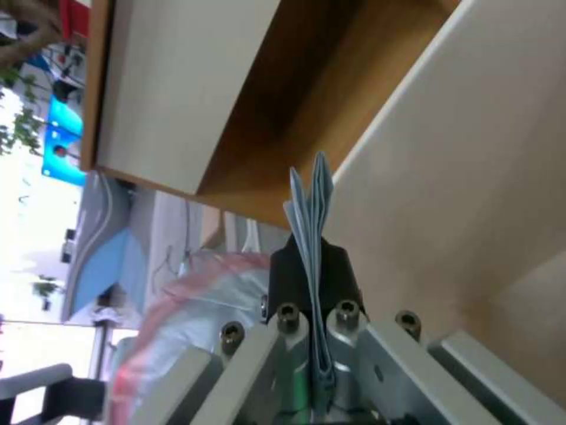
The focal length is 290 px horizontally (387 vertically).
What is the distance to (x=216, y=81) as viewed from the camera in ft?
1.223

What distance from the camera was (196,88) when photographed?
0.372 m

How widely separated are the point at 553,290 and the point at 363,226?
218 millimetres

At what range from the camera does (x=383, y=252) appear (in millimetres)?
313

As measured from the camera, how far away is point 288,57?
0.705 m

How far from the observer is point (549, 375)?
0.975ft

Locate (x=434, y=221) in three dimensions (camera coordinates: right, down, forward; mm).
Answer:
(160, 6, 299)

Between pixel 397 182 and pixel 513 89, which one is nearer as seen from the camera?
pixel 513 89

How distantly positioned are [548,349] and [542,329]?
0.016 metres

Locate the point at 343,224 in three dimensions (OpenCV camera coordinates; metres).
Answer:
(0.062, 0.008, 0.291)

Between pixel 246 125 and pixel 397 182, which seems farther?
pixel 246 125

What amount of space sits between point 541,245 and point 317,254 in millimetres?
337

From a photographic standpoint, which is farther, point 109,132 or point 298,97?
point 298,97

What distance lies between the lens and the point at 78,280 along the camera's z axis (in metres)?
4.099

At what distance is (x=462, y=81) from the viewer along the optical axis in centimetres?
21.9

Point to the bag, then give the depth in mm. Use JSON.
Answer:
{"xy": [312, 235], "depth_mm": 121}

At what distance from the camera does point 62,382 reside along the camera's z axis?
159.9 centimetres

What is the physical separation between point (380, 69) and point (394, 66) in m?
0.028
